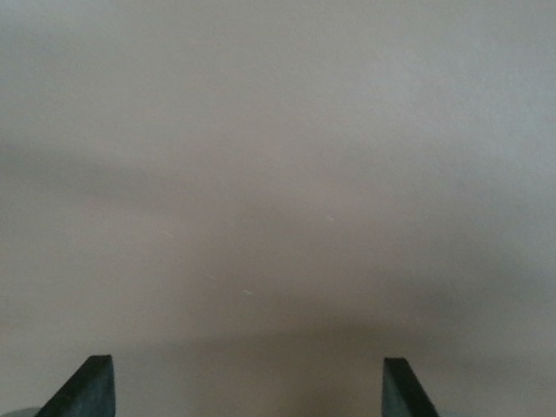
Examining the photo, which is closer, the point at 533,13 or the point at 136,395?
the point at 533,13

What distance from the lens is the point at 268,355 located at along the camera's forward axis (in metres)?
0.416

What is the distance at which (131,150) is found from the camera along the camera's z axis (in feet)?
1.150

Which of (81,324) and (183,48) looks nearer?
(183,48)

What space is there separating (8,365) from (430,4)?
1.505 feet

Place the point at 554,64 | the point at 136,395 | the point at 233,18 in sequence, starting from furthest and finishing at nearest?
the point at 136,395 > the point at 554,64 > the point at 233,18

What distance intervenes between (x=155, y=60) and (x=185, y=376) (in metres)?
0.274

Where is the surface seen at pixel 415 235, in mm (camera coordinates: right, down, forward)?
(119, 23, 394)

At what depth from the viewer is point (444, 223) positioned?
1.289ft

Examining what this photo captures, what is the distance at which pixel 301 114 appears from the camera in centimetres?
35.4

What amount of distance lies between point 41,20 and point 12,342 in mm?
266

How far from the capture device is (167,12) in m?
0.325

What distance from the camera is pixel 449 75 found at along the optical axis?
35.6 cm

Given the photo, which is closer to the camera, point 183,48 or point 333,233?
point 183,48

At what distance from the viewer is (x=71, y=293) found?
1.247 ft

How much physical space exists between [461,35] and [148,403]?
414mm

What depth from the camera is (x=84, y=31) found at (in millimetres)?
323

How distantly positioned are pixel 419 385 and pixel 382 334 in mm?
306

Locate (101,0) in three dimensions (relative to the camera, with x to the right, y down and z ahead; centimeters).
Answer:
(-12.4, -14.6, 31.8)

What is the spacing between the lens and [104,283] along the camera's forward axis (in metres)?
0.380

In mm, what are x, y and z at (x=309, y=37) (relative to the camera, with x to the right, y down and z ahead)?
(24, -127, 338)

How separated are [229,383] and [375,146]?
25.1 centimetres

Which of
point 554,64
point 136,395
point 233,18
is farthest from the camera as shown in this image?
point 136,395
